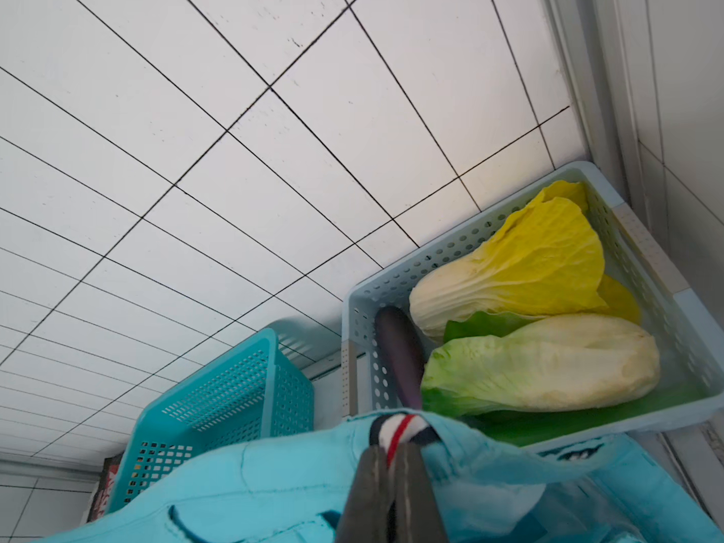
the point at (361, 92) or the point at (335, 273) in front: the point at (361, 92)
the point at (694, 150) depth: 18.3 cm
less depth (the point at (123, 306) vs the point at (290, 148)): the point at (290, 148)
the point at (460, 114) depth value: 27.3 cm
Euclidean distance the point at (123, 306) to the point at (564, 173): 52.1 cm
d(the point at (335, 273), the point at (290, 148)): 15.4 cm
